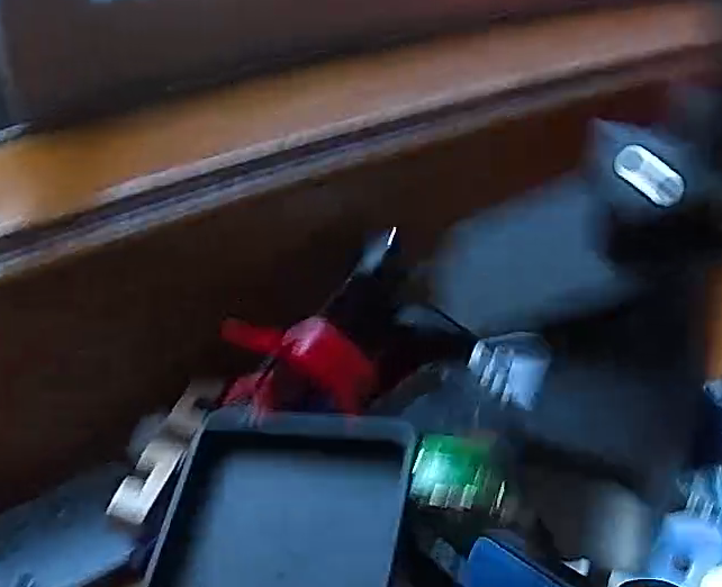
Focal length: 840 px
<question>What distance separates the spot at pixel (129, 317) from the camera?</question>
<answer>The camera sees the spot at pixel (129, 317) at a depth of 0.276 metres.</answer>
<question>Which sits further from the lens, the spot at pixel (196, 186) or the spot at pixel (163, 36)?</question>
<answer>Out of the spot at pixel (163, 36) and the spot at pixel (196, 186), the one further from the camera is the spot at pixel (163, 36).</answer>
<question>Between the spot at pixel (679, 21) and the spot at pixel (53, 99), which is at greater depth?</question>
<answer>From the camera's viewpoint, the farther of the spot at pixel (679, 21) and the spot at pixel (53, 99) is the spot at pixel (679, 21).</answer>
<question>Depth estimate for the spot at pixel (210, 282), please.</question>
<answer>The z-distance from the camera to the spot at pixel (210, 282) is 0.291 metres.</answer>
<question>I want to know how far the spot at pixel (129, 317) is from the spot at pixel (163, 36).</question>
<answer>Straight-line distance, the spot at pixel (129, 317) to the spot at pixel (163, 36): 0.145 metres.</answer>
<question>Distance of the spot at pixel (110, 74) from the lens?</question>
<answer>Seen from the camera, the spot at pixel (110, 74) lies at a depth of 0.346 metres.</answer>
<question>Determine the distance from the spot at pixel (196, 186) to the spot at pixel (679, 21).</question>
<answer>The distance separating the spot at pixel (196, 186) and the spot at pixel (679, 21) is roughly 0.353 metres.</answer>
